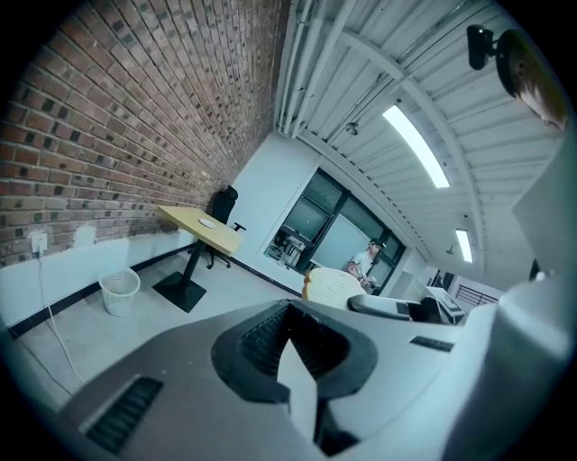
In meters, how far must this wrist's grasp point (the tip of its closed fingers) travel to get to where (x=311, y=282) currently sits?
0.070

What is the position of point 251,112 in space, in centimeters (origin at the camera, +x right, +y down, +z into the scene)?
(-45.6, -147.3, 131.3)

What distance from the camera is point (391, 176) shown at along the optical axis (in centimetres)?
216.7

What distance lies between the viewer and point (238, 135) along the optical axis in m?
1.443

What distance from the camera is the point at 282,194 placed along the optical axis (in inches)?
99.19

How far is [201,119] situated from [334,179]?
2918 millimetres

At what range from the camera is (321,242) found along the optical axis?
307.9 cm

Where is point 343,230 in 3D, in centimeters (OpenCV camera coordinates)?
(131.3, -4.6, 318.5)

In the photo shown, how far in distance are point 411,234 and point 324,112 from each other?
3910 mm

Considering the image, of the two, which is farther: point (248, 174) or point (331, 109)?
point (248, 174)

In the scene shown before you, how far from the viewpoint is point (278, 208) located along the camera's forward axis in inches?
99.66

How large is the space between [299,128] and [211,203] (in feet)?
6.973

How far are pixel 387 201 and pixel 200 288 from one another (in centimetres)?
400.2

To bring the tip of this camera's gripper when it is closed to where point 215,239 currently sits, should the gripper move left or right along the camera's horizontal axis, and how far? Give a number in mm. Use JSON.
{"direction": "left", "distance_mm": 498}

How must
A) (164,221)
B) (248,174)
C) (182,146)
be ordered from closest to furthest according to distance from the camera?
(182,146)
(164,221)
(248,174)

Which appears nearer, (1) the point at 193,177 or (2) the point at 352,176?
(1) the point at 193,177

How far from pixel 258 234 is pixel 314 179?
1.789 meters

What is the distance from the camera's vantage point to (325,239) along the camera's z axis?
3.111 metres

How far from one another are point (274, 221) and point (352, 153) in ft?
6.662

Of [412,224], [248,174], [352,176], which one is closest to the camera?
[248,174]

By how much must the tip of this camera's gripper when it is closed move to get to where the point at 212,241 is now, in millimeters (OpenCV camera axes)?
(-495, 9, 682)

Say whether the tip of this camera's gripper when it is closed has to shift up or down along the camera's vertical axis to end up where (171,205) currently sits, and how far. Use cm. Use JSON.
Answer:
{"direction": "up", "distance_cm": 31.1}

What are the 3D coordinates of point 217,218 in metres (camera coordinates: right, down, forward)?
(-1.113, -0.212, 1.965)

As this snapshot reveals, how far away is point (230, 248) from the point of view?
2.847 ft

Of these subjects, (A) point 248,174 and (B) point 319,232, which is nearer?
(A) point 248,174

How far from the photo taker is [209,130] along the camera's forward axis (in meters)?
0.946

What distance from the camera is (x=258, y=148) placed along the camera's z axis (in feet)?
7.719
